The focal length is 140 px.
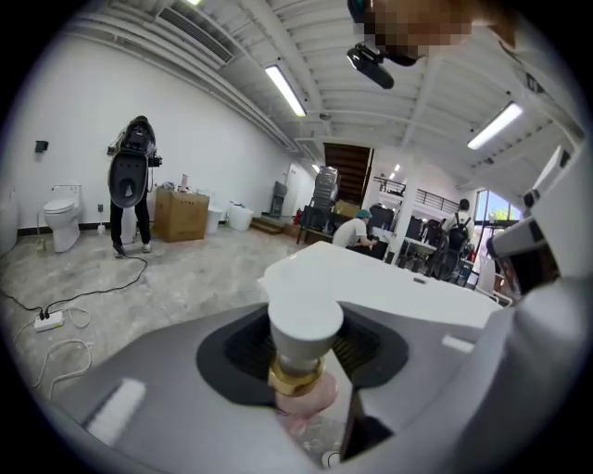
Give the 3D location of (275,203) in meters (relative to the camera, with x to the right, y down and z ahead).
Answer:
(-0.735, -1.009, 4.186)

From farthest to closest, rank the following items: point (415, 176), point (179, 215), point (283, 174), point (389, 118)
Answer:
point (283, 174)
point (415, 176)
point (389, 118)
point (179, 215)

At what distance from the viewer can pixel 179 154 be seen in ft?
5.310

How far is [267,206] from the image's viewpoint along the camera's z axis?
4.193 m

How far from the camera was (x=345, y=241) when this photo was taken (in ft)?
6.060

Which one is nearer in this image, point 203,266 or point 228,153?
point 203,266

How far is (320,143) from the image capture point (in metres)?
3.254

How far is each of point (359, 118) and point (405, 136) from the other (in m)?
0.954

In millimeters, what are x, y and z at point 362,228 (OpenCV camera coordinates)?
(837, -102, 1753)

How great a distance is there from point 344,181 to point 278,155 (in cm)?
221.1

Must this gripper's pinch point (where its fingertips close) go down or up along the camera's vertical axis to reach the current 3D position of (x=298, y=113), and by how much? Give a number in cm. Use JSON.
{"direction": "up", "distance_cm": 229.2}

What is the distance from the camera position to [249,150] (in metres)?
2.878

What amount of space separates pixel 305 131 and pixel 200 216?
312.8cm

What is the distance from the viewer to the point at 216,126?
1960mm

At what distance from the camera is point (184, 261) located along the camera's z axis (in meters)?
1.144

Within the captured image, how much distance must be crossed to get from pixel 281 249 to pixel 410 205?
107.36 inches

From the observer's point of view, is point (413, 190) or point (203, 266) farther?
point (413, 190)

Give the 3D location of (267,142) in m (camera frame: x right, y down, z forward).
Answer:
(-0.860, -2.511, 3.262)

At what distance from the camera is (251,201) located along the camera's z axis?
11.543 feet

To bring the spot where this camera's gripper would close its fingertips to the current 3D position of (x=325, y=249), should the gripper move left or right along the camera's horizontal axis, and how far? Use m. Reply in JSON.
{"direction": "right", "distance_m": 0.150}

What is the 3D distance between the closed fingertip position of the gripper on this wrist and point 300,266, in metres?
0.403

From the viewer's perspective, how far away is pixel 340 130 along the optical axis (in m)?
2.777

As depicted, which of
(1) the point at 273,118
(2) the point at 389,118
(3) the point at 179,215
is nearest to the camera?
(3) the point at 179,215

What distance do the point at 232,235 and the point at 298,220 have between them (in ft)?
6.223

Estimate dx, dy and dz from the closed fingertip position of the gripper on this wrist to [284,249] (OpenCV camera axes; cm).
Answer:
(-26.3, 18.4, 229.7)

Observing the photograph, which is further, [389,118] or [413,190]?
[413,190]

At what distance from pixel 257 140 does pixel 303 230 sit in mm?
2490
